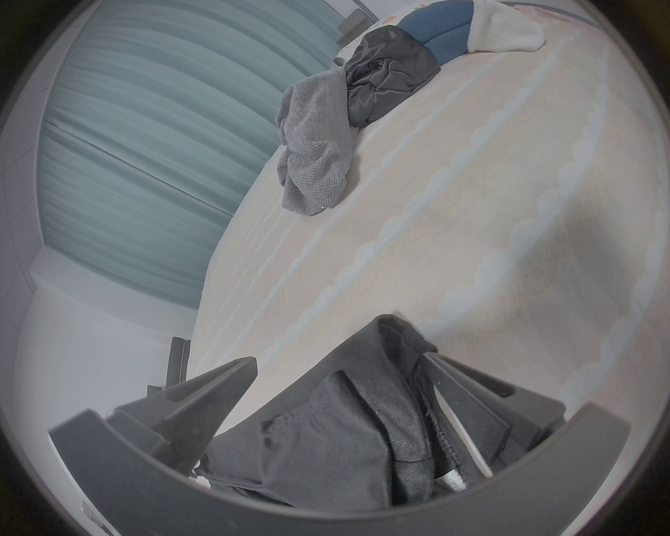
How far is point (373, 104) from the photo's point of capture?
0.202m

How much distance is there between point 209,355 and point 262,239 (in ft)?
1.231

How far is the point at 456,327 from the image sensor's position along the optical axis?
0.085 meters

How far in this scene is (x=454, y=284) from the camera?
9.3cm

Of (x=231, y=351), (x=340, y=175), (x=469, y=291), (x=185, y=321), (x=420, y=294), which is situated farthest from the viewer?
(x=185, y=321)

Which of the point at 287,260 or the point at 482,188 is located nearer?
the point at 482,188

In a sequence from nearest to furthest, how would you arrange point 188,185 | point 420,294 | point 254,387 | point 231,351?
point 420,294 → point 254,387 → point 231,351 → point 188,185

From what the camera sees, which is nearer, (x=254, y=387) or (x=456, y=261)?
(x=456, y=261)

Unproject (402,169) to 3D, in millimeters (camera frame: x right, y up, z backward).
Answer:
(65, 94, -153)

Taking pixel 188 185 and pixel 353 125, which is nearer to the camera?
pixel 353 125

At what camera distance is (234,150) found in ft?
3.389

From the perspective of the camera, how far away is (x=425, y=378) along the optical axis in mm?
83

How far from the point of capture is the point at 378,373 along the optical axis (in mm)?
92

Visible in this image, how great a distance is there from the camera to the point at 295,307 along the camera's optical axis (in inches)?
7.79

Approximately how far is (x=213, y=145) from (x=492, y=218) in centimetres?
152.5

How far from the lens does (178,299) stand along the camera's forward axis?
1863 millimetres

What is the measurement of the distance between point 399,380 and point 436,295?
5.3 centimetres

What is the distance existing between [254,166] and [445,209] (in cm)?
142.5

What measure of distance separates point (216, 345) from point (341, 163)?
0.488m

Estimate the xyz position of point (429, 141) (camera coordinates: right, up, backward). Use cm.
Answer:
(9.1, 12.1, -13.9)

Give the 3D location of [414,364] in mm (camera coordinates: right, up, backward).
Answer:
(44, -53, -87)

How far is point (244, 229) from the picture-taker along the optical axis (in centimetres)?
59.7

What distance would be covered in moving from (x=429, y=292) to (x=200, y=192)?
5.399 feet
